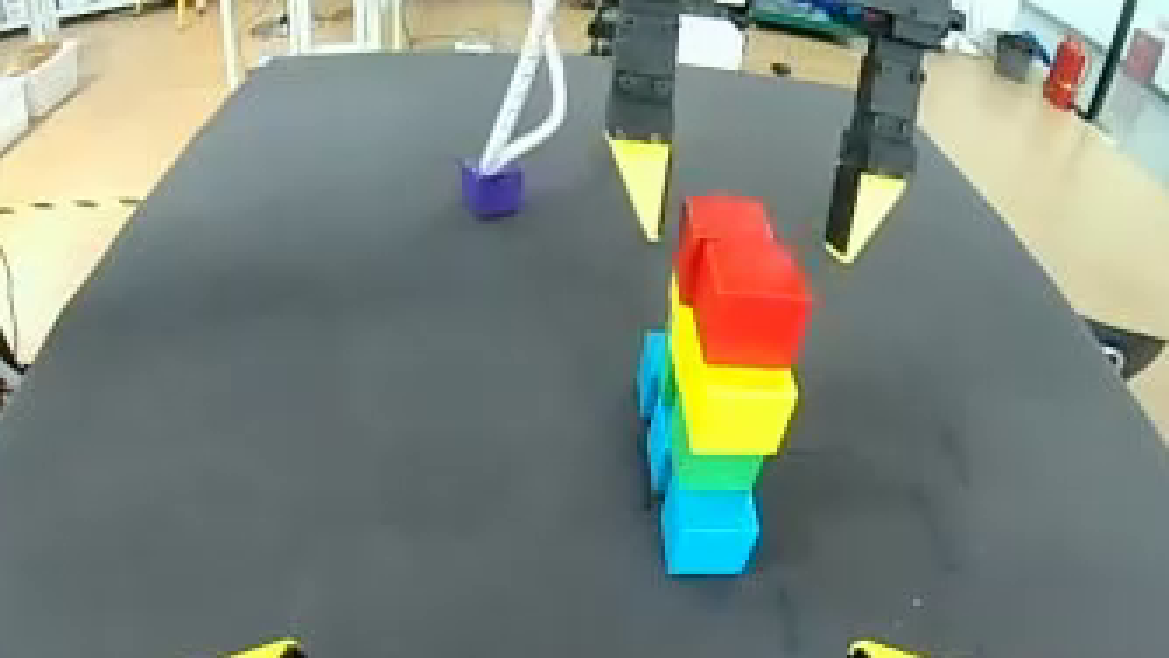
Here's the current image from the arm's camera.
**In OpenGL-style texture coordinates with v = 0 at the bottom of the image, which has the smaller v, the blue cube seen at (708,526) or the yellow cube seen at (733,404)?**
The blue cube

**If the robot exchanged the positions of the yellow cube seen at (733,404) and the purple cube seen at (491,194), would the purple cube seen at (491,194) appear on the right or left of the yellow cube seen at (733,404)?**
Right

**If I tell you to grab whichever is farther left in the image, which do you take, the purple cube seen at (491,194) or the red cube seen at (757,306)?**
The purple cube

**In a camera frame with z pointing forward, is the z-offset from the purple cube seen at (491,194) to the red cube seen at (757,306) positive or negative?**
Negative

